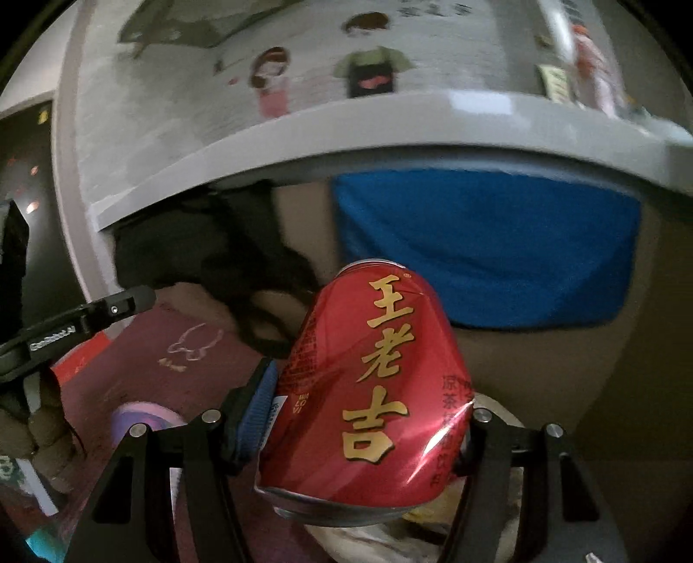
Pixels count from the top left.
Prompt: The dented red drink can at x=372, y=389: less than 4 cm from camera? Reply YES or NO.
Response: NO

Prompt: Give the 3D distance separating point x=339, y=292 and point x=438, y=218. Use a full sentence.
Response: The real-world distance between point x=339, y=292 and point x=438, y=218 is approximately 18.2 cm.

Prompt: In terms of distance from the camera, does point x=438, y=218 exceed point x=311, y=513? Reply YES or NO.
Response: YES

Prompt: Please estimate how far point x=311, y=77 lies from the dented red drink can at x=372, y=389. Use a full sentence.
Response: The straight-line distance between point x=311, y=77 and the dented red drink can at x=372, y=389 is 100.5 cm.

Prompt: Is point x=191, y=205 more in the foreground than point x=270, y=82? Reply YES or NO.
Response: YES

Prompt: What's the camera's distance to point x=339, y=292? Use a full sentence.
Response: The z-distance from the camera to point x=339, y=292 is 11.4 cm.

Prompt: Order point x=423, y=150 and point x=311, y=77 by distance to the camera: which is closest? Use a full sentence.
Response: Looking at point x=423, y=150 and point x=311, y=77, what sits nearer the lens is point x=423, y=150.

